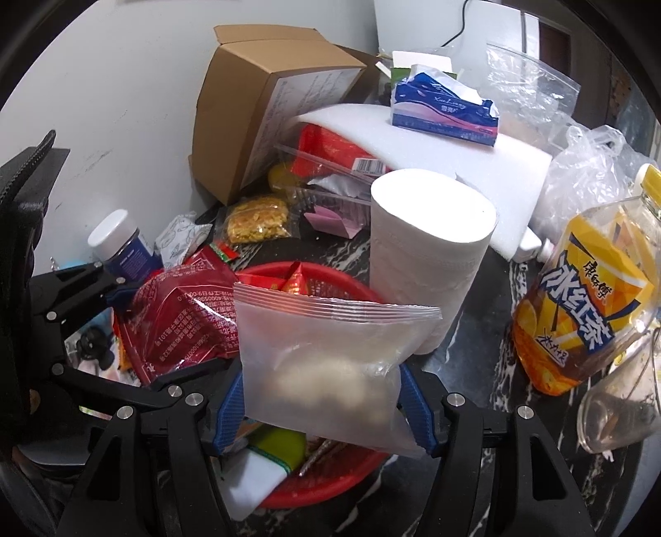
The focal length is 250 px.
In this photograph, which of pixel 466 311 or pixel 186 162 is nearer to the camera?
pixel 466 311

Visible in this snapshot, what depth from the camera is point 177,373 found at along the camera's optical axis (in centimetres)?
10.3

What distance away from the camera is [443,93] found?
0.22 meters

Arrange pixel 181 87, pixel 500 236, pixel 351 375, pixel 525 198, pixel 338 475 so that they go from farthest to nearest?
pixel 181 87 → pixel 525 198 → pixel 500 236 → pixel 338 475 → pixel 351 375

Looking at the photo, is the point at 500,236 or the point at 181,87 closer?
the point at 500,236

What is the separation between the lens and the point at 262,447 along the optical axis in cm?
12.0

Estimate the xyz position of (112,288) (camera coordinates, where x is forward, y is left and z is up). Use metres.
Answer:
(0.124, 0.140, -0.004)

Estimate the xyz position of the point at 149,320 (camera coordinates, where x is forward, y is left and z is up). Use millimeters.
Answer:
(126, 106, -23)

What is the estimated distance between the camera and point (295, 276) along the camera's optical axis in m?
0.19

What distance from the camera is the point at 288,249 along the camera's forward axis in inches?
11.80

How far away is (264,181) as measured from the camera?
0.38 meters

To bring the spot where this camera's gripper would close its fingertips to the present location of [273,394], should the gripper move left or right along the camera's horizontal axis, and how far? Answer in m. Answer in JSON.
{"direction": "left", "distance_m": 0.021}

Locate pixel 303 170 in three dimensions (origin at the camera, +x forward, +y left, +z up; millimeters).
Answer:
(304, 29, 143)

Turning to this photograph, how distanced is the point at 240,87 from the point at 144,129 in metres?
0.18

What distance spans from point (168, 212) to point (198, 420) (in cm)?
38.8

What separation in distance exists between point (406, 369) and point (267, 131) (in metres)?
0.30

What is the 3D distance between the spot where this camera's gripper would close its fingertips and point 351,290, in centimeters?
6.6

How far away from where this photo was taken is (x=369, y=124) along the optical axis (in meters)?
0.26

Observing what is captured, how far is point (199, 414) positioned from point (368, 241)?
0.858 feet

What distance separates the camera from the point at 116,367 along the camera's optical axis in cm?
21.0

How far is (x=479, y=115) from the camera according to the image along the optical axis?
22.1 centimetres

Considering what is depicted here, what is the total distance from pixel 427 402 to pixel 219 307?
0.377ft

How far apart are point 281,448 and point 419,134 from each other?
34.9 centimetres

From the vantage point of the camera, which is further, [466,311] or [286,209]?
[286,209]

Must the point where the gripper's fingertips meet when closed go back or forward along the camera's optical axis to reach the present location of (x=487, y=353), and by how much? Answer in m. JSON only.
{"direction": "forward", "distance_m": 0.059}

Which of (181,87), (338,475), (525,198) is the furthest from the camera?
(181,87)

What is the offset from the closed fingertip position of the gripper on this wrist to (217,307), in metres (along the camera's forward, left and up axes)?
(0.005, 0.061, 0.022)
